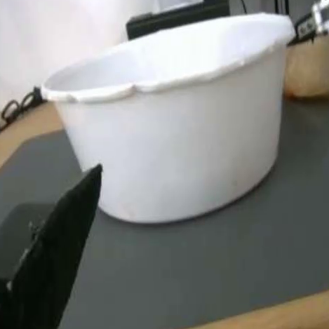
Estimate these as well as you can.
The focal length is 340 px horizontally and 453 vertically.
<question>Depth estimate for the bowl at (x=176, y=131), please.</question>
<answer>23.3 centimeters</answer>
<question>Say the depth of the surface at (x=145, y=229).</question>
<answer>27.6 centimeters</answer>
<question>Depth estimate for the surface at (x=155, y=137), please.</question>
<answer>23.7 centimeters</answer>
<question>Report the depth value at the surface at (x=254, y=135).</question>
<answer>25.3 centimeters</answer>
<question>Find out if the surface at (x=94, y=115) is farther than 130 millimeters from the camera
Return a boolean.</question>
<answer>True</answer>
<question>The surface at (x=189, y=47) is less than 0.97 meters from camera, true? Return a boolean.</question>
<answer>True</answer>
